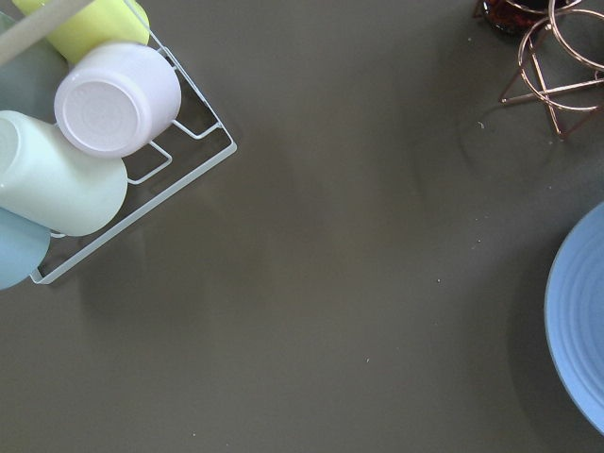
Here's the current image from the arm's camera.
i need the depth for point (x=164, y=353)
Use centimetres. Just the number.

39.2

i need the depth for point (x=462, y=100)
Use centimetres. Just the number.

40.2

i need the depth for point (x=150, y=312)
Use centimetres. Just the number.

40.0

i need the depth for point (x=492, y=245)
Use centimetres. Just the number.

37.7

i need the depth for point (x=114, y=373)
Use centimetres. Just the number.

39.4

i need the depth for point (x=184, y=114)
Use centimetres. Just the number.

42.6

